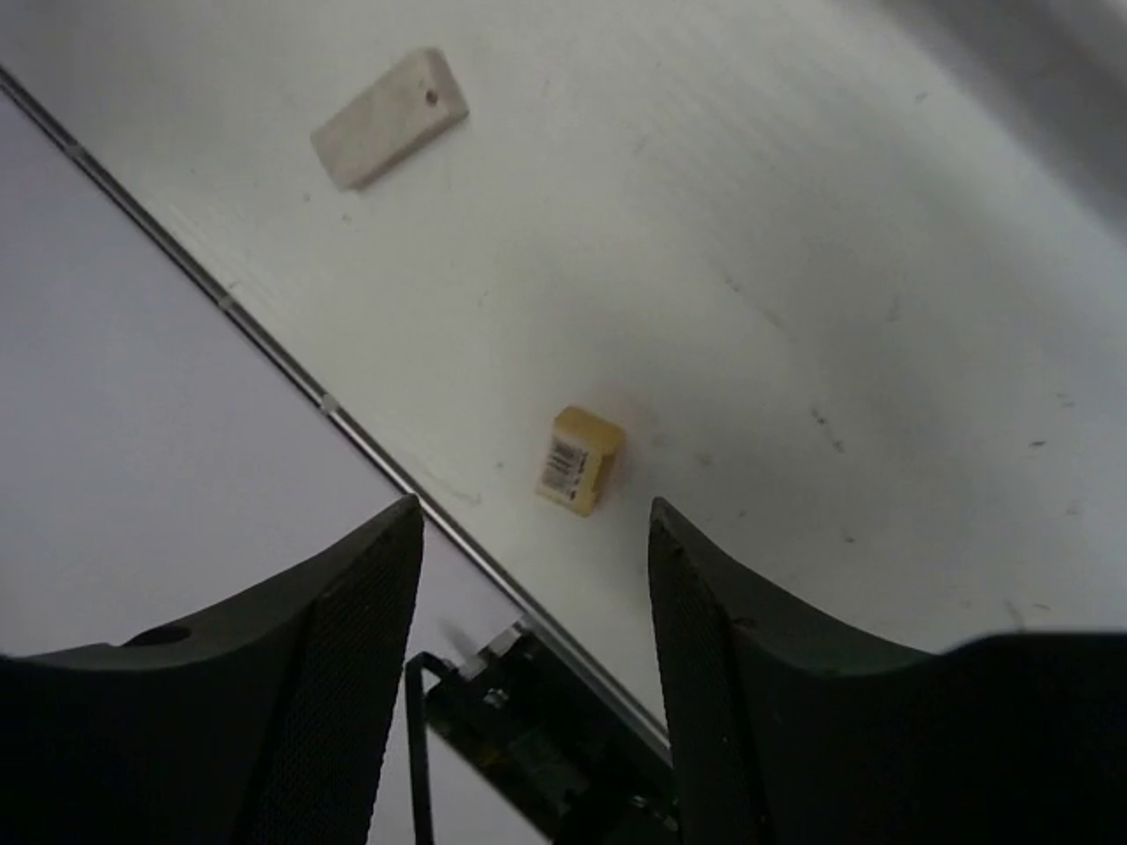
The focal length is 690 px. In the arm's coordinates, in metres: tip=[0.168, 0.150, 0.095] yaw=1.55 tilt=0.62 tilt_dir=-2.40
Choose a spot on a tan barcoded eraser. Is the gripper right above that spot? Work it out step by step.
Tan barcoded eraser: at (585, 448)
Spot straight below the gripper: (664, 378)
Gap right in the image ~ -0.022 m
Gap up in the image ~ -0.023 m
Image right, in the arm's axes = (cos(yaw), sin(yaw)) = (cos(1.55), sin(1.55)) = (0.021, 1.000)
Image up, in the arm's axes = (-sin(yaw), cos(yaw)) = (-1.000, 0.021)
Move = gap right * image right + gap up * image up = -0.022 * (0.021, 1.000) + (-0.023) * (-1.000, 0.021) = (0.023, -0.022) m
Target = tip + move = (0.168, 0.150) + (0.023, -0.022) = (0.191, 0.128) m
Length of the move = sqrt(0.023**2 + (-0.022)**2) = 0.032 m
Lined up (within 0.02 m)? 0.032 >= 0.02, so no
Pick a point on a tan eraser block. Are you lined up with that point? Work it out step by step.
Tan eraser block: at (412, 104)
Spot straight below the gripper: (664, 378)
Gap right in the image ~ -0.083 m
Gap up in the image ~ 0.078 m
Image right, in the arm's axes = (cos(yaw), sin(yaw)) = (cos(1.55), sin(1.55)) = (0.021, 1.000)
Image up, in the arm's axes = (-sin(yaw), cos(yaw)) = (-1.000, 0.021)
Move = gap right * image right + gap up * image up = -0.083 * (0.021, 1.000) + 0.078 * (-1.000, 0.021) = (-0.080, -0.081) m
Target = tip + move = (0.168, 0.150) + (-0.080, -0.081) = (0.088, 0.069) m
Length of the move = sqrt((-0.080)**2 + (-0.081)**2) = 0.114 m
Lined up (within 0.02 m)? 0.114 >= 0.02, so no
